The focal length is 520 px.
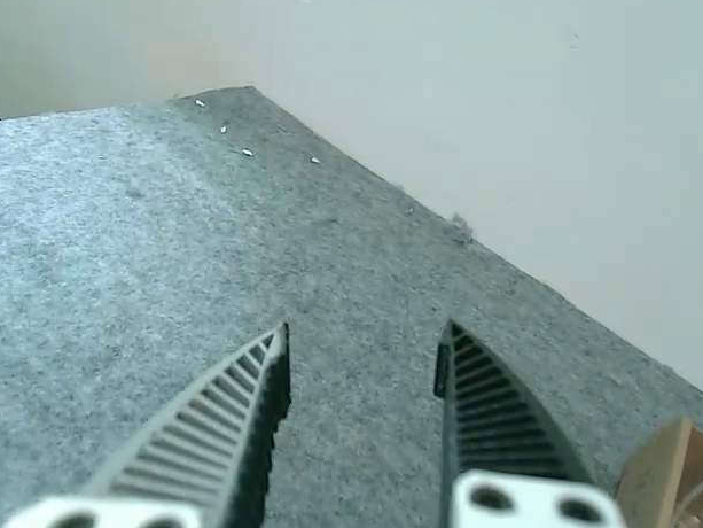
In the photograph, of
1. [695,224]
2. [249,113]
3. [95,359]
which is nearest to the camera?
[95,359]

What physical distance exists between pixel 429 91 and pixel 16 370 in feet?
1.394

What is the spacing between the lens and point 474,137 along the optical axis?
51.1cm

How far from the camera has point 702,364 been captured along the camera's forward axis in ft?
1.497

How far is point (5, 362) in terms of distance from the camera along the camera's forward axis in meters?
0.269

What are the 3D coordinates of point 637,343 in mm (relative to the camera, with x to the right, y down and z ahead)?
(264, 74, 481)

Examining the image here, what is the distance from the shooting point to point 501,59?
0.471 meters

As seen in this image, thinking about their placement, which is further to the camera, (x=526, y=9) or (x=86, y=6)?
(x=86, y=6)

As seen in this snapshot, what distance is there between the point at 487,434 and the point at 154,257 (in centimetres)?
31.7

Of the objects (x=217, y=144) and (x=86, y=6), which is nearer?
(x=217, y=144)

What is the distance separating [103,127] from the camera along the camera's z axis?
1.558 feet

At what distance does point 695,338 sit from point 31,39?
111.4 cm

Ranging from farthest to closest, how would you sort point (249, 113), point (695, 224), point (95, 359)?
point (249, 113), point (695, 224), point (95, 359)

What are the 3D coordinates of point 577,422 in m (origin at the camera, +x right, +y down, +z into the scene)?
(0.163, 0.115, 0.376)

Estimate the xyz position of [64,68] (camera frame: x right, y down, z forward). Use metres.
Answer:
(-0.502, -0.342, 0.907)

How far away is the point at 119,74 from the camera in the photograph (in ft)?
2.681

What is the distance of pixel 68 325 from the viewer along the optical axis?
11.71 inches

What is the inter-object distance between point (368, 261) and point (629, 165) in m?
0.233

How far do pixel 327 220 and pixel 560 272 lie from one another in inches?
9.10

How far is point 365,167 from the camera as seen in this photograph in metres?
0.596

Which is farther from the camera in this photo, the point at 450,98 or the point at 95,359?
the point at 450,98

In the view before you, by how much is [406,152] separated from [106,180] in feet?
0.981

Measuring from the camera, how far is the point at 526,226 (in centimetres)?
50.8
